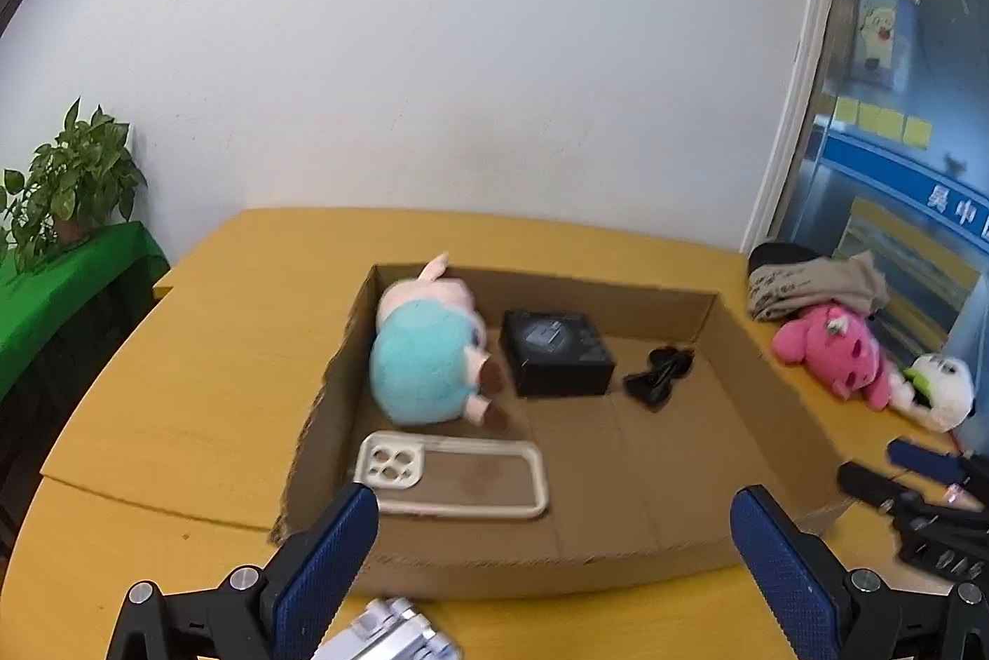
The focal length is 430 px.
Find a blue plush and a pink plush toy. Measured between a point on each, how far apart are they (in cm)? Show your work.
Blue plush: at (418, 373), depth ~ 32.4 cm
Pink plush toy: at (827, 338), depth ~ 56.7 cm
Gap across the image ~ 52.6 cm
Depth gap = 56.7 - 32.4 = 24.3 cm
Straight-line distance = sqrt(gap across the image**2 + depth gap**2) = sqrt(52.6**2 + 24.3**2) = 57.9 cm
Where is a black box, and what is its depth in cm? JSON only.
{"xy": [554, 354], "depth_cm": 43.3}
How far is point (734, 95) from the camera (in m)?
0.856
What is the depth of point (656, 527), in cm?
33.8
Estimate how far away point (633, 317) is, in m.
0.556
